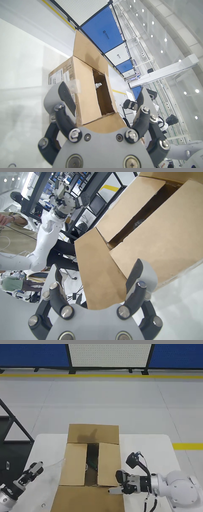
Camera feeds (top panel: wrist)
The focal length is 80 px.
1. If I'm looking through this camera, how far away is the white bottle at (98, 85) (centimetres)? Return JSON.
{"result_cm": 42.4}
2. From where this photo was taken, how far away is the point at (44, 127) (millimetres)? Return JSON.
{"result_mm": 251}
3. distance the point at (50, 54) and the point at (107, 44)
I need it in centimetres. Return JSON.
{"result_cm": 287.3}
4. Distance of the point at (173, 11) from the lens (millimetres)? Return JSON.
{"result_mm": 3294}
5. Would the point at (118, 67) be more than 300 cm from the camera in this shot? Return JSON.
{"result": true}
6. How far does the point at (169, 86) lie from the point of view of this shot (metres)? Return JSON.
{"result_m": 5.614}
